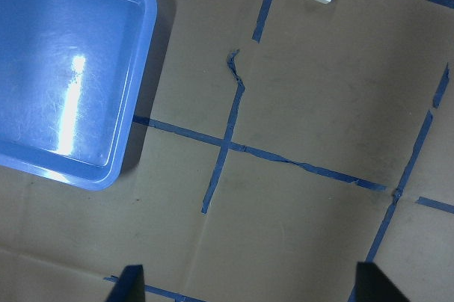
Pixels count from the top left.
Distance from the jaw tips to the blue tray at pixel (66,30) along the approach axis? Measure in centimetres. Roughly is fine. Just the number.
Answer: 29
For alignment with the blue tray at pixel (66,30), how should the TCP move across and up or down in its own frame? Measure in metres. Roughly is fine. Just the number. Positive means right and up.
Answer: -0.20, 0.17
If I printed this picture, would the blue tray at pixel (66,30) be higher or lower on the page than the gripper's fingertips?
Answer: higher
